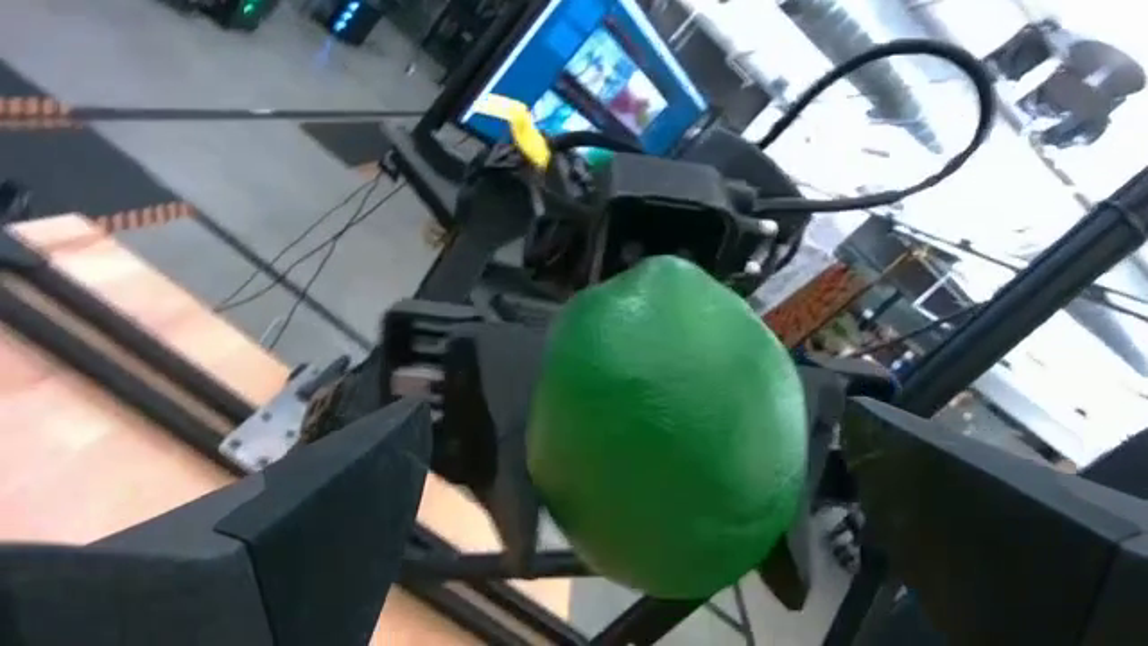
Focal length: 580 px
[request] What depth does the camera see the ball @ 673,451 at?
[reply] About 4.7 in
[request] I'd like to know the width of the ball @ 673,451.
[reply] About 2.5 in
